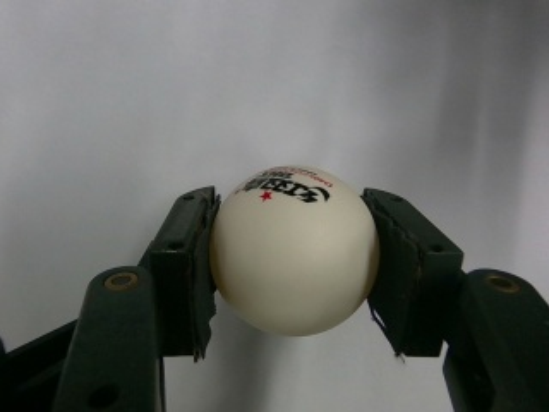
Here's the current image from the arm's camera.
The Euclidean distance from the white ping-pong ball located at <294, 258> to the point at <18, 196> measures 105mm.
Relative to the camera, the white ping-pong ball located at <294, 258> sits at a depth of 63mm.
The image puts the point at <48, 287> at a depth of 117mm.
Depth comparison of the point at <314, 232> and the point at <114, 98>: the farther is the point at <114, 98>.
